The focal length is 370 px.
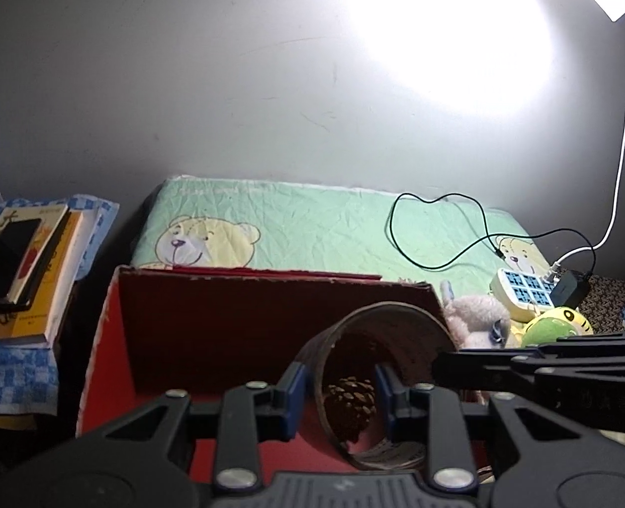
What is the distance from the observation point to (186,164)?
2.160ft

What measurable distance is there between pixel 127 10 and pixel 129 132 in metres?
0.23

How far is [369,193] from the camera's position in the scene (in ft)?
2.45

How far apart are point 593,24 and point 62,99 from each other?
3.689 feet

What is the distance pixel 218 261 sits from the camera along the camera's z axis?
52.4cm

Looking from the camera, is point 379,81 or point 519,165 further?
point 519,165

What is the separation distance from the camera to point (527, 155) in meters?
0.74

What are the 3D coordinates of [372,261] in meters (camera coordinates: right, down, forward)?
(0.096, 0.012, 0.586)

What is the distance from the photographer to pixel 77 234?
50.3 cm

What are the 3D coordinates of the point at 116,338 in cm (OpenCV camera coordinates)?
(-18.1, 7.3, 29.4)

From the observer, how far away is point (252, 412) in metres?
0.09

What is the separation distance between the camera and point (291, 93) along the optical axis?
0.61 metres

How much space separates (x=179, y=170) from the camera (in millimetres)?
660

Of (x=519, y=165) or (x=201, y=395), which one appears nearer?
(x=201, y=395)

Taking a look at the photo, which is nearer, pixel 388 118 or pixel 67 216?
pixel 67 216

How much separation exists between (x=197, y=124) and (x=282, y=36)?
21.6 cm

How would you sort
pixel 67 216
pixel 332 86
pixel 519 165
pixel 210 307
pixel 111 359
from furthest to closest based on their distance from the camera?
pixel 519 165
pixel 332 86
pixel 67 216
pixel 210 307
pixel 111 359

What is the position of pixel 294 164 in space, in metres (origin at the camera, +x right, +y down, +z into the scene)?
(-0.037, -0.174, 0.699)

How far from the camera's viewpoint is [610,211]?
88.4 cm

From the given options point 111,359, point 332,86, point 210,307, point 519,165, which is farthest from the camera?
point 519,165

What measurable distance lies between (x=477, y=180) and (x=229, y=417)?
827 mm

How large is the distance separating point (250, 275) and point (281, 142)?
413 millimetres

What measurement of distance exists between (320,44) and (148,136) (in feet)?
1.14
